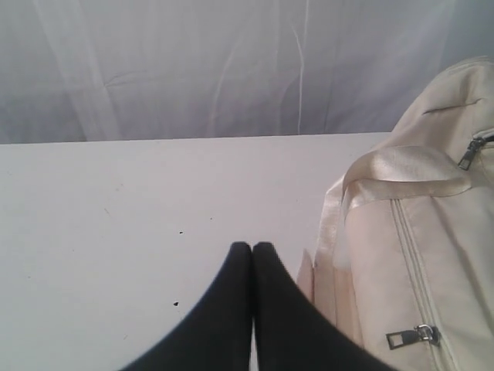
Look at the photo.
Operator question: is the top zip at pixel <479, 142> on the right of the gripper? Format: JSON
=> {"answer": true}
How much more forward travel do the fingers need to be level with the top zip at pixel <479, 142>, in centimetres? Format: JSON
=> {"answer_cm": 27.1}
